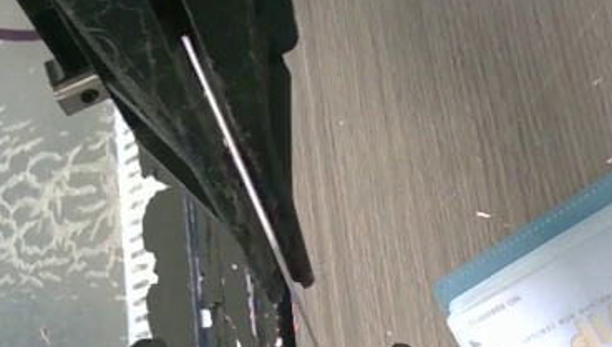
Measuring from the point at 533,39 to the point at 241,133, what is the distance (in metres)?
0.201

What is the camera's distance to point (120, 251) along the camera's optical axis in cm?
48.0

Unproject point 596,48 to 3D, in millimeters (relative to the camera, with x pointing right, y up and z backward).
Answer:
(121, 51, -313)

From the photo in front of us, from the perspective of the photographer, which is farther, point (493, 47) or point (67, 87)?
point (493, 47)

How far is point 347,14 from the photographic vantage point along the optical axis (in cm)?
40.5

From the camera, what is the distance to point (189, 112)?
0.174 meters

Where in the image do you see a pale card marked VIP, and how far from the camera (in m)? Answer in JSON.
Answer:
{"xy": [584, 322], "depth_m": 0.272}

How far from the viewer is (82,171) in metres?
0.527

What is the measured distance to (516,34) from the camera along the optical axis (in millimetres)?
338

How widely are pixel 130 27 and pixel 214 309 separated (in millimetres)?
274

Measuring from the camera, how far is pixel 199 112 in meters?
0.175

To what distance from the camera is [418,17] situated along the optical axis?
375 mm

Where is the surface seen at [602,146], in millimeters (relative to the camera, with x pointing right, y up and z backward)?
(121, 10, -301)

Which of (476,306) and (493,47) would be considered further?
(493,47)

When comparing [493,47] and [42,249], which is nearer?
[493,47]

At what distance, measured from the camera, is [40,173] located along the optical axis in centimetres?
56.2

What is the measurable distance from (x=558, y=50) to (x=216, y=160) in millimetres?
203

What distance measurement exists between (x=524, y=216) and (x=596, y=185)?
0.034m
